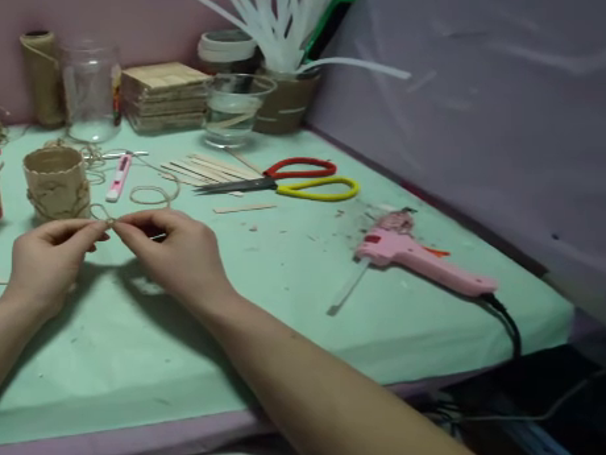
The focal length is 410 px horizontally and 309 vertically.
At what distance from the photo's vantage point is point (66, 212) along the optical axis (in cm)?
40.5

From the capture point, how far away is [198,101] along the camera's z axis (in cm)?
64.3

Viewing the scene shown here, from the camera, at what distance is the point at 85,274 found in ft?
1.26

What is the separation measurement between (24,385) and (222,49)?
0.64 meters

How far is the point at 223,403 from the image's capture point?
0.35 metres

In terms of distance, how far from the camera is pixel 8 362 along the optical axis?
27.1 centimetres

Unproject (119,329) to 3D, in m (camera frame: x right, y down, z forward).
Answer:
(-0.148, 0.125, 0.358)

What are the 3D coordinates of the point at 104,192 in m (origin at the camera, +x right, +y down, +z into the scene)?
(-0.230, -0.056, 0.496)

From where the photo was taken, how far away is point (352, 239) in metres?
0.54

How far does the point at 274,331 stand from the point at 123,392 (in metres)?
0.13

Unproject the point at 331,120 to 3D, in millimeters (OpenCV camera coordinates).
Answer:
(43, -213, 713)

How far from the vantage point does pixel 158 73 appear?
23.74 inches

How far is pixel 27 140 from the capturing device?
0.55 metres

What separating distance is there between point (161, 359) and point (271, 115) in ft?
1.65

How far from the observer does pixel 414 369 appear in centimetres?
44.7

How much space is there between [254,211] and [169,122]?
0.880 ft

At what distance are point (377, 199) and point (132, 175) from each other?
0.978ft

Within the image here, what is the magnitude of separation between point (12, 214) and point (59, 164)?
120 millimetres

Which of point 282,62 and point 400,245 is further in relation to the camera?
point 282,62
